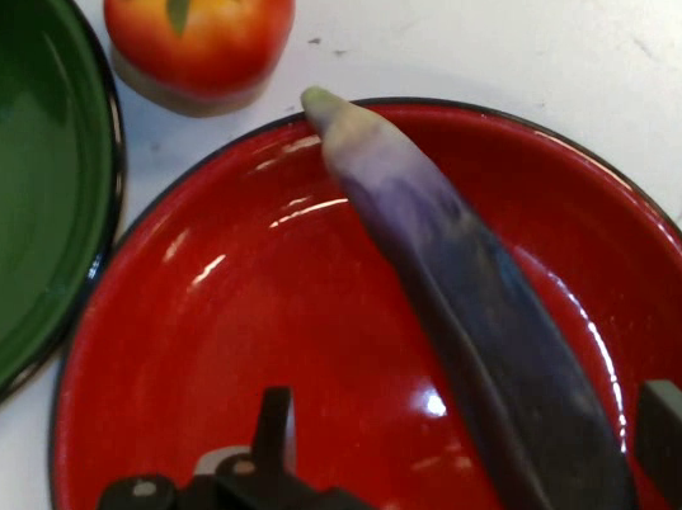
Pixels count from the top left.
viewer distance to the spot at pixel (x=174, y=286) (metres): 0.298
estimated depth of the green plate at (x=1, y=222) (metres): 0.312
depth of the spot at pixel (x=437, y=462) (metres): 0.296
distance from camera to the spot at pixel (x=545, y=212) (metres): 0.303
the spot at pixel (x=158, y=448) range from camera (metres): 0.289
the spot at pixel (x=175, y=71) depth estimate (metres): 0.247
